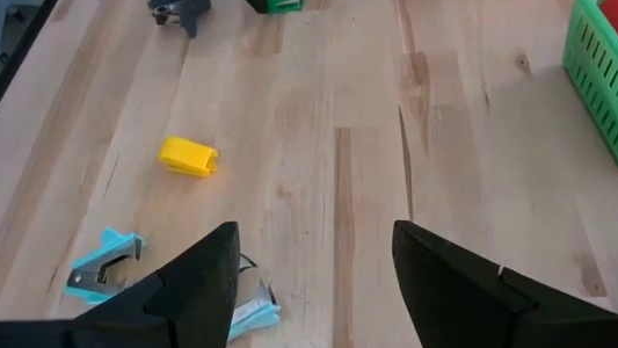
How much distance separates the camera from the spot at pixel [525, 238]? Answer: Roughly 20.5 cm from the viewpoint.
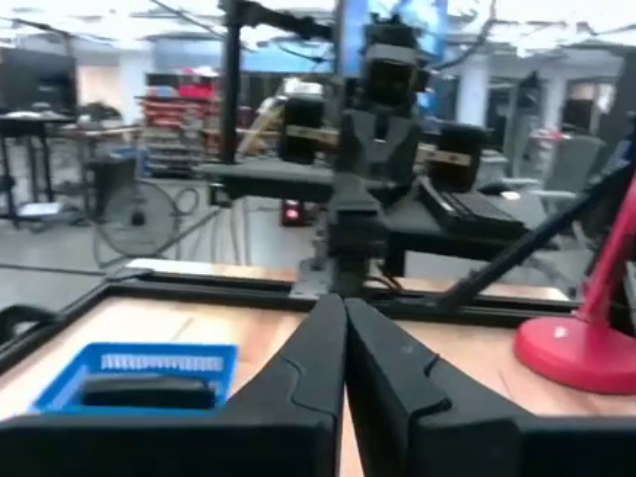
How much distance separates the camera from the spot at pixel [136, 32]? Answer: Roughly 404.8 cm from the viewpoint.
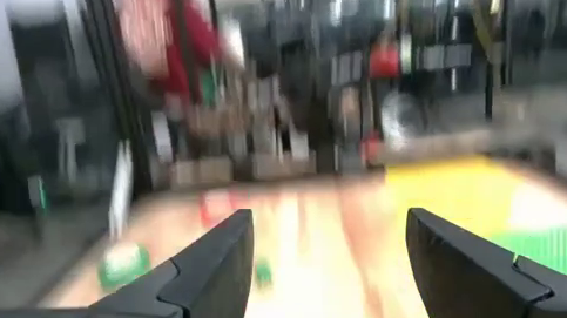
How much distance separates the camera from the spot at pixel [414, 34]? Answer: Roughly 383.5 cm from the viewpoint.
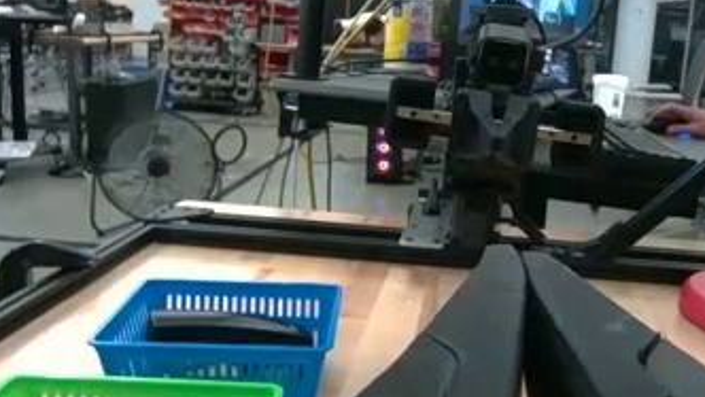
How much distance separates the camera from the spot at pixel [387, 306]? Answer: Roughly 58.8 cm from the viewpoint.
